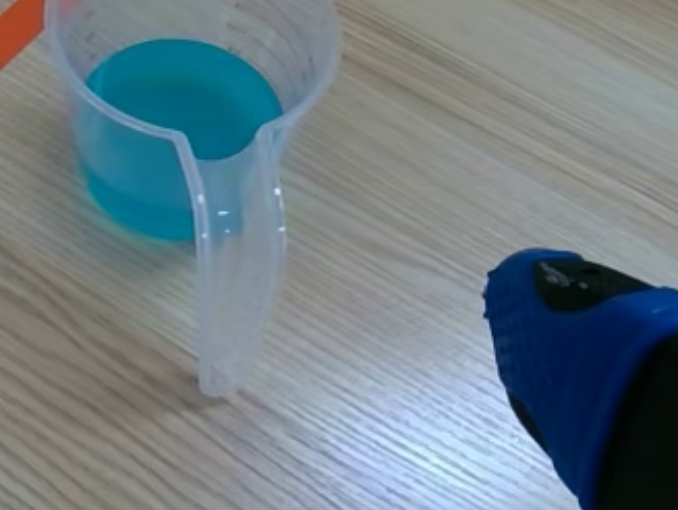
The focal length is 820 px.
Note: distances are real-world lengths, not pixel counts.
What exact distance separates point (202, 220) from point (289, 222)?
0.103m

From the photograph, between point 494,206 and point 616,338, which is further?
point 494,206

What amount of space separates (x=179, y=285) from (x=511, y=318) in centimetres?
20.8

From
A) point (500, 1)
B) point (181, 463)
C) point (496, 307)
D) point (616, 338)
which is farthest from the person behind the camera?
point (500, 1)

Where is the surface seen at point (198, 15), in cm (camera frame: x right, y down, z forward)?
(-5.3, -9.1, 30.3)

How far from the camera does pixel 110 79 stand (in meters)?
0.303

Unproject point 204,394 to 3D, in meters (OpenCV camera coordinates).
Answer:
(-0.048, 0.050, 0.286)

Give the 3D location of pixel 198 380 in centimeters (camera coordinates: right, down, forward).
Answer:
(-5.1, 4.5, 28.7)

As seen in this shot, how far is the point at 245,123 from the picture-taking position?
31.6 cm

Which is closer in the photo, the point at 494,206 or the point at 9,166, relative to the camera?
the point at 9,166

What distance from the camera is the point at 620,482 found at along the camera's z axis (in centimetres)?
9.5

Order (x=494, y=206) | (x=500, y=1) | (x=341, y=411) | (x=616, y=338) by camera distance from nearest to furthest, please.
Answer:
(x=616, y=338) < (x=341, y=411) < (x=494, y=206) < (x=500, y=1)

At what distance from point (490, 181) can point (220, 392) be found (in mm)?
157

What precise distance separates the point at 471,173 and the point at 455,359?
0.089 m

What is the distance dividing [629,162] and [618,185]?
0.050 feet

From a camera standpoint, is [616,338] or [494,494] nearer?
[616,338]

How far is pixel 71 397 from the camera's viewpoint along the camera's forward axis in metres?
0.273

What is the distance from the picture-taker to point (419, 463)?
11.61 inches

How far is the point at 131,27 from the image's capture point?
0.300 metres

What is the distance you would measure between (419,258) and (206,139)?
98 millimetres

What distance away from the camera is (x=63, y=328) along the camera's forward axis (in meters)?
0.283

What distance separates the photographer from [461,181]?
358 millimetres

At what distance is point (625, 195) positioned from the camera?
0.376 meters
